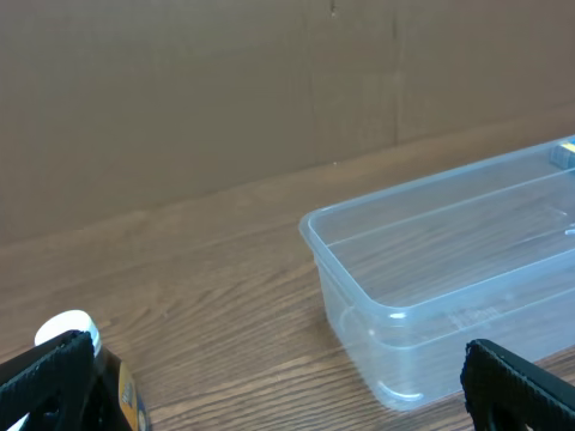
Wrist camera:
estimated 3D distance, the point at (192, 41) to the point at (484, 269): 45.0 centimetres
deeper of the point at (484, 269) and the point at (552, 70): The point at (552, 70)
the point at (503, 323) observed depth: 23.6 centimetres
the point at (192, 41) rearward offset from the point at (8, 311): 10.4 centimetres
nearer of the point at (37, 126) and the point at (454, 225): The point at (454, 225)
